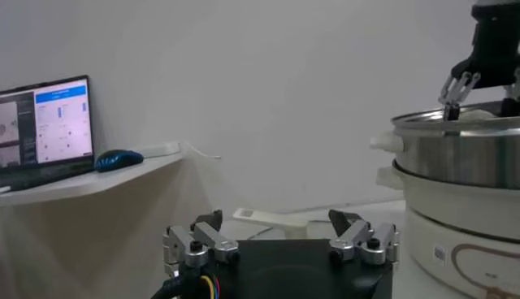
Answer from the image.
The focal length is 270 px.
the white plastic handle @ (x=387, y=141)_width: 3.1 centimeters.
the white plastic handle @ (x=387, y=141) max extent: 4.8 centimeters.
